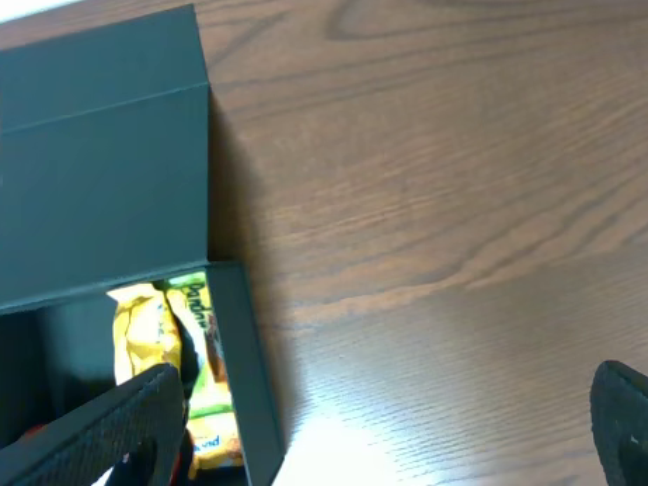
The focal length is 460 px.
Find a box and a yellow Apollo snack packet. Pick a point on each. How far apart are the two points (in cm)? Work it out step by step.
Box: at (90, 225), depth ≈ 35.5 cm
Yellow Apollo snack packet: at (146, 332), depth ≈ 37.0 cm
Difference in the image plane ≈ 9.4 cm
Depth difference = 37.0 - 35.5 = 1.5 cm
Total distance = sqrt(difference in the image plane^2 + depth difference^2) = sqrt(9.4^2 + 1.5^2) = 9.5 cm
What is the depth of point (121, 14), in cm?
42.1
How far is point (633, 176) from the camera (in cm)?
40.3
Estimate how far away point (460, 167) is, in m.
0.407
